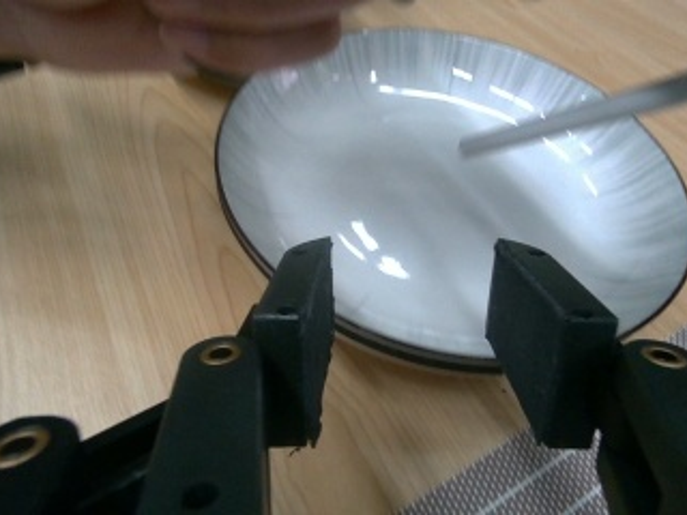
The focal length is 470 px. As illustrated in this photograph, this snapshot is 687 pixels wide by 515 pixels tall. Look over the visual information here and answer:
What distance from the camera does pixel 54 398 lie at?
0.148 meters

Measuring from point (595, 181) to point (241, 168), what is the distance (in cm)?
15.2

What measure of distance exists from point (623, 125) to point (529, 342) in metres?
0.167

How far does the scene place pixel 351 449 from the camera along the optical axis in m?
0.144

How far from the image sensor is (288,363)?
7.4 cm

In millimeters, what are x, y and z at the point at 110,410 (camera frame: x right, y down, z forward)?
(-72, 48, 147)

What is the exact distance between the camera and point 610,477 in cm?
6.5

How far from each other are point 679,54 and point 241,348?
40.3 centimetres

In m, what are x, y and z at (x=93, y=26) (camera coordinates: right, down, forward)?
(-0.060, -0.056, 0.115)

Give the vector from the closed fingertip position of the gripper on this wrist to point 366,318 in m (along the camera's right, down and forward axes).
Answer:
(-0.007, 0.012, 0.041)

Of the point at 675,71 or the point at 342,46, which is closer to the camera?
the point at 342,46

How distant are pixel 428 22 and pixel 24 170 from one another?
261 mm

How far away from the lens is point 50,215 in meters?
0.192

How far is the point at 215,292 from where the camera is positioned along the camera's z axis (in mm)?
176

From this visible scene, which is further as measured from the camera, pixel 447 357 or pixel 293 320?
pixel 447 357

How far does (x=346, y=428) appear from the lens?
148 millimetres

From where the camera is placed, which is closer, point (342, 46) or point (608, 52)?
point (342, 46)

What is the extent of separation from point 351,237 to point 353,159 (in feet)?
0.147

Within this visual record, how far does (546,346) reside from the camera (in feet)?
0.251

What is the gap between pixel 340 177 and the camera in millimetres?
200

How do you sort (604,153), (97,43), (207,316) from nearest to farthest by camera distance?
(97,43), (207,316), (604,153)

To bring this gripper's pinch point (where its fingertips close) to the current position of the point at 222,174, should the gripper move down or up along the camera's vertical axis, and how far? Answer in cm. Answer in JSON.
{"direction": "up", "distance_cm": 3.6}

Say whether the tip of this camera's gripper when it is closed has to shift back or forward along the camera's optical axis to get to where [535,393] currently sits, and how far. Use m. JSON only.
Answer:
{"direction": "back", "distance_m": 0.032}

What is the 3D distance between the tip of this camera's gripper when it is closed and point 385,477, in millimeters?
65

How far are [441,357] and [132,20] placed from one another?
11.4 centimetres

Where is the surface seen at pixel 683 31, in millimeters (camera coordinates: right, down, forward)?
(272, -181, 356)

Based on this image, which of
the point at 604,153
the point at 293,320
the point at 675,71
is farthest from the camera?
the point at 675,71
